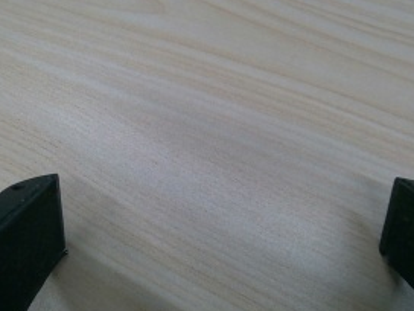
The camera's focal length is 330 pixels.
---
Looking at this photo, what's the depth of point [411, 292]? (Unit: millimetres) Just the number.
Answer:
85
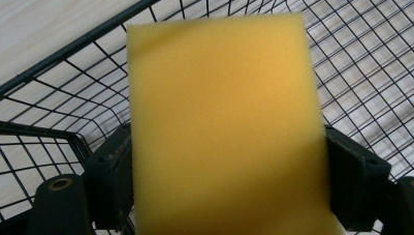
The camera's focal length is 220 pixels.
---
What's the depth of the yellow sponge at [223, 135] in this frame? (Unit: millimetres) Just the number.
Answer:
77
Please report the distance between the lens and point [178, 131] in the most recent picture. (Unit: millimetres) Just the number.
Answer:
77
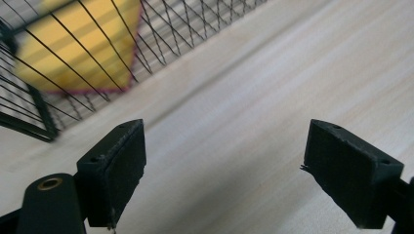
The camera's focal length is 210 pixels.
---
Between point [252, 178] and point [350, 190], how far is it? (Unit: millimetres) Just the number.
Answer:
69
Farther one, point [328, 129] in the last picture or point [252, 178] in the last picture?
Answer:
point [252, 178] in the last picture
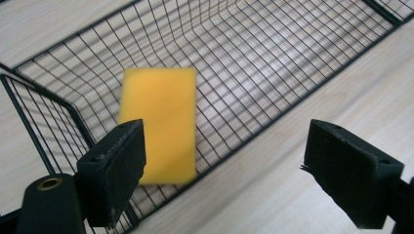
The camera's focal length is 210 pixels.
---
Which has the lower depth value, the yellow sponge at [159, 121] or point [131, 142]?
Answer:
point [131, 142]
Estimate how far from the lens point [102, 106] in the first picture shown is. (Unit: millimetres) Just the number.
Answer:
117
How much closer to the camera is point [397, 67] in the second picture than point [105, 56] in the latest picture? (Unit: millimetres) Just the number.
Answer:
88
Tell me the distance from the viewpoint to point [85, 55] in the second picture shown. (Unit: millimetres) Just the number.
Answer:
159
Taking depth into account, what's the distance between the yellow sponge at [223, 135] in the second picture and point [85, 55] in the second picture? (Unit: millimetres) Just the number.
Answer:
134
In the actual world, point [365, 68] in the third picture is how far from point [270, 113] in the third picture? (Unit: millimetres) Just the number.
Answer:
82
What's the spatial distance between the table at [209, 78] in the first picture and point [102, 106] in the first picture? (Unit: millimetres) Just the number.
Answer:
41
